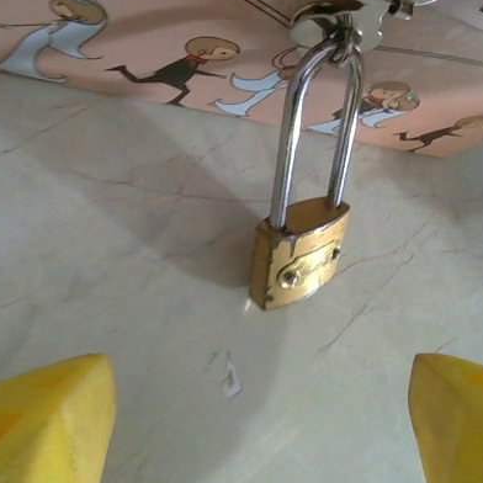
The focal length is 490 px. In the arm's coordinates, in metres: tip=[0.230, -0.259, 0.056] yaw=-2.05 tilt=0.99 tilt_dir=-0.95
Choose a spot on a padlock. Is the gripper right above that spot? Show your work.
Padlock: pixel (297, 259)
Going straight down, the gripper lands at: (176, 386)
Gap right in the image ≈ 0.023 m
Gap up in the image ≈ 0.031 m
Image right, in the arm's axes = (cos(yaw), sin(yaw)) = (cos(-2.05), sin(-2.05)) = (-0.461, -0.887)
Image up, in the arm's axes = (-sin(yaw), cos(yaw)) = (0.887, -0.461)
Move = gap right × image right + gap up × image up = 0.023 × (-0.461, -0.887) + 0.031 × (0.887, -0.461) = (0.017, -0.035) m
New position = tip + move = (0.230, -0.259) + (0.017, -0.035) = (0.247, -0.294) m
Distance to move = √(0.017² + (-0.035)²) = 0.039 m
Lined up (within 0.02 m)? 0.039 ≥ 0.02, so no
